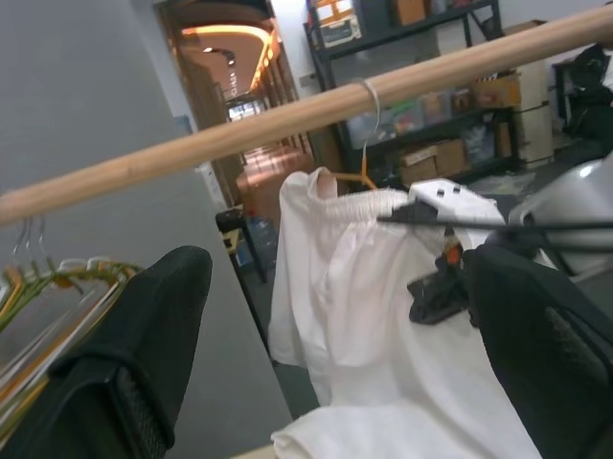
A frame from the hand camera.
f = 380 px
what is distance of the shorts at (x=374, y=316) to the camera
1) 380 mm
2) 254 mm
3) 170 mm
1)
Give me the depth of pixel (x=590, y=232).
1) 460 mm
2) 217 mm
2)
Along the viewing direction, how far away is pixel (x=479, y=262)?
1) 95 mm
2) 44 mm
1)
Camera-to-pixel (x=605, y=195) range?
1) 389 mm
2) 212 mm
2)
